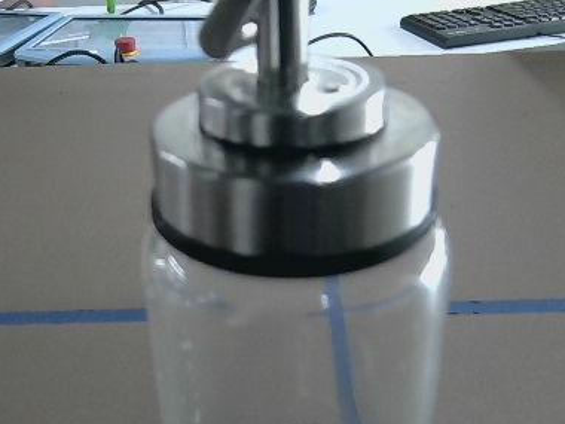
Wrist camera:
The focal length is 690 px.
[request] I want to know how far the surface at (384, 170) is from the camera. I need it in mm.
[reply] Roughly 106mm.
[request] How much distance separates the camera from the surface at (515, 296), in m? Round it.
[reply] I'd say 0.35m.
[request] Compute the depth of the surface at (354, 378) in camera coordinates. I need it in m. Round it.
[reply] That's 0.12m.
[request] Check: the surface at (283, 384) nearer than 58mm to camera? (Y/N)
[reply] N
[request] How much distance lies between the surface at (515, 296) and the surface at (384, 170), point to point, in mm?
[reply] Roughly 273mm.
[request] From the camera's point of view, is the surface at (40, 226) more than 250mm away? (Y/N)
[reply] Y
